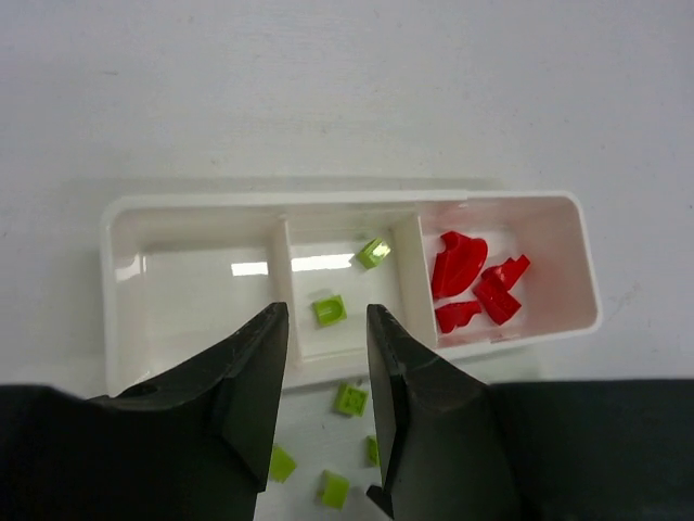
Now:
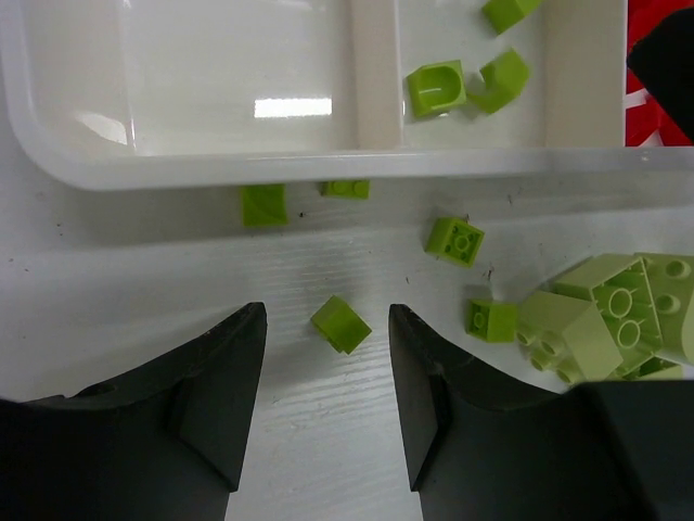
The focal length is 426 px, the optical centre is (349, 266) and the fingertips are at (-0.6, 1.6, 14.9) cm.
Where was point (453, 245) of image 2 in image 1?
[349, 403]
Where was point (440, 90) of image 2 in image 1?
[331, 312]
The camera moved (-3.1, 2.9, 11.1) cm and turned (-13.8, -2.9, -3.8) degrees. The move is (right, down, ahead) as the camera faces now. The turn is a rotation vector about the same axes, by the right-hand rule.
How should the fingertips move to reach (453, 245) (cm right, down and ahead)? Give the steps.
In image 1: (349, 403)
Lens distortion: small
With the camera's turn undone = (349, 403) rotated by (13.8, 2.9, 3.8) degrees = (365, 297)
Parallax in x = 365 - 453 = -88 px
Pixels from centre = 365 - 349 = 16 px
Depth = (focal length * move right - pixels from centre * move ahead) / parallax = (426 * (-3.1) - 16 * 11.1) / (-88) = (-1320.6 - 177.6) / (-88) = -1498.2 / (-88) = 17.0 cm
Right of the camera = (x - centre x) * depth / focal length = (453 - 349) * 17.0 / 426 = 4.2 cm
Down from the camera = (y - centre y) * depth / focal length = (245 - 266) * 17.0 / 426 = -0.8 cm
From the fingertips = (right, down, depth) - fingertips = (4.2, -0.8, 17.0) - (-0.6, 1.6, 14.9) = (4.8, -2.4, 2.1) cm
Would closing now pinch that exact spot? no
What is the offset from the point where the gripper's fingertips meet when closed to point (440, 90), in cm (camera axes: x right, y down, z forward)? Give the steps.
In image 1: (331, 312)
Lens distortion: small
With the camera's turn undone = (331, 312) rotated by (13.8, 2.9, 3.8) degrees = (353, 208)
Parallax in y = 208 - 90 = 118 px
Pixels from centre = 208 - 266 = -58 px
Depth = (focal length * move down - pixels from centre * move ahead) / parallax = (426 * 2.9 - (-58) * 11.1) / 118 = (1235.4 - (-643.8)) / 118 = 1879.2 / 118 = 15.9 cm
Right of the camera = (x - centre x) * depth / focal length = (440 - 349) * 15.9 / 426 = 3.4 cm
Down from the camera = (y - centre y) * depth / focal length = (90 - 266) * 15.9 / 426 = -6.6 cm
From the fingertips = (right, down, depth) - fingertips = (3.4, -6.6, 15.9) - (-0.6, 1.6, 14.9) = (4.0, -8.2, 1.0) cm
Would closing now pinch that exact spot? no
